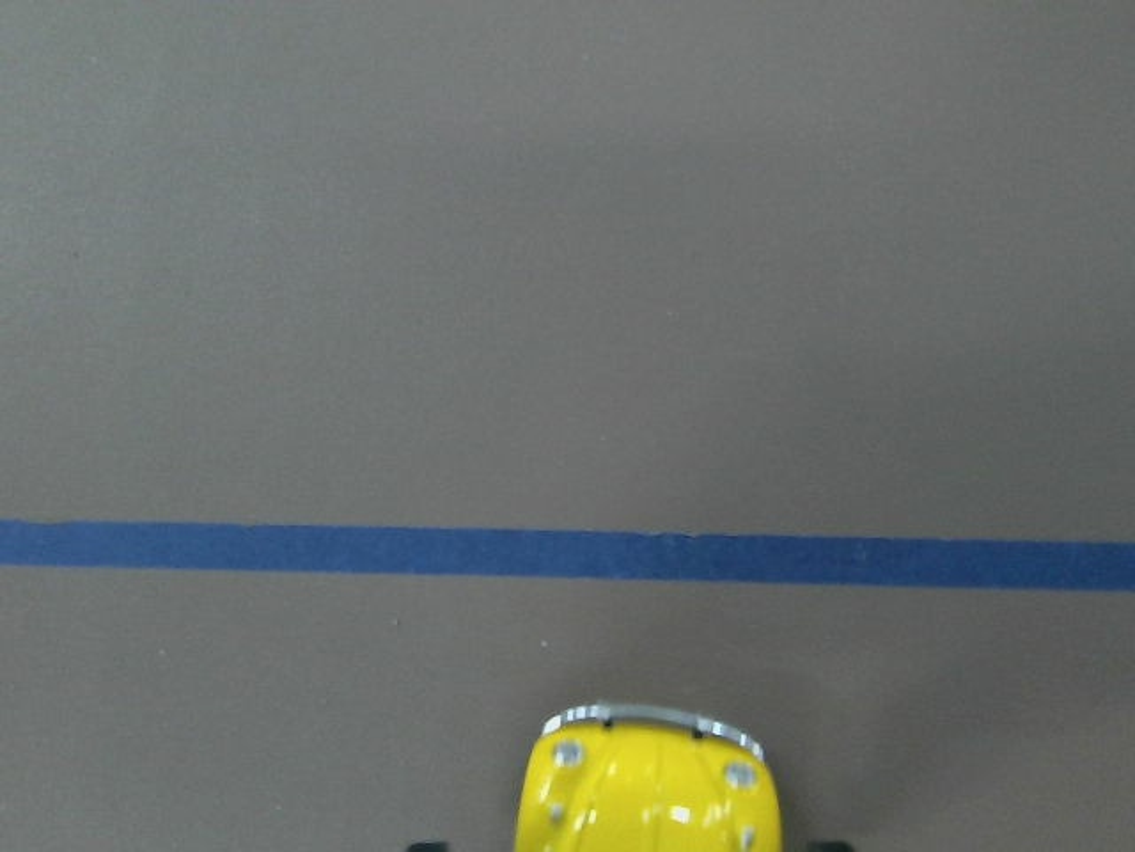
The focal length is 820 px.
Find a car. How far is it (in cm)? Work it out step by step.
Position in the image: (625, 776)
Edges: (525, 777), (772, 777)
Size in pixels = 772 - 525 = 247 px
Physical size ≈ 4.5 cm
Distance from the camera = focal length · physical size / size in pixels = 820 · 4.5 / 247 = 14.9 cm
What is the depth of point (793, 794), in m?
0.161
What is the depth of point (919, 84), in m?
0.183
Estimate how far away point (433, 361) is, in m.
0.181
